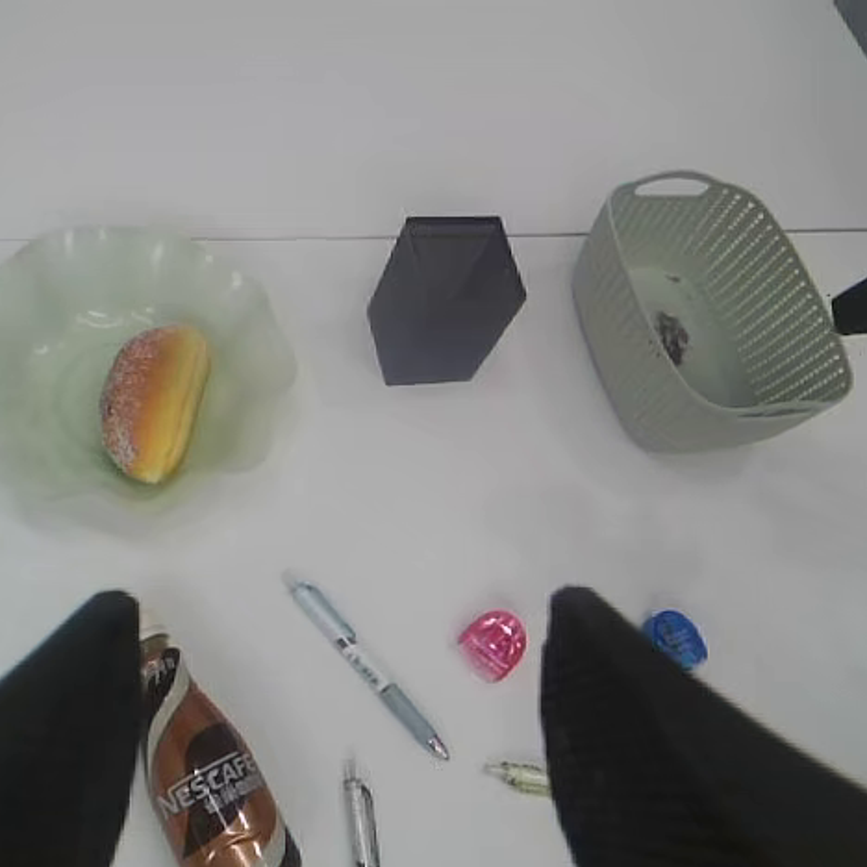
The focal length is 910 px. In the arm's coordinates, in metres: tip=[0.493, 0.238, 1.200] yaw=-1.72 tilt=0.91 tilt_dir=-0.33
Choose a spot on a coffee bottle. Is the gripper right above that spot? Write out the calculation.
Coffee bottle: pixel (228, 838)
Going straight down, the gripper lands at: (140, 865)
Error right in the picture ≈ 0.040 m
Error up in the picture ≈ 0.010 m
Picture right, in the arm's axes = (cos(yaw), sin(yaw)) = (cos(-1.72), sin(-1.72)) = (-0.149, -0.989)
Picture up, in the arm's axes = (-sin(yaw), cos(yaw)) = (0.989, -0.149)
Move = error right * picture right + error up * picture up = 0.040 * (-0.149, -0.989) + 0.010 * (0.989, -0.149) = (0.004, -0.041) m
Target = tip + move = (0.493, 0.238) + (0.004, -0.041) = (0.497, 0.197) m
Length of the move = sqrt(0.004^2 + (-0.041)^2) = 0.041 m
Lined up (within 0.02 m)? 0.041 >= 0.02, so no
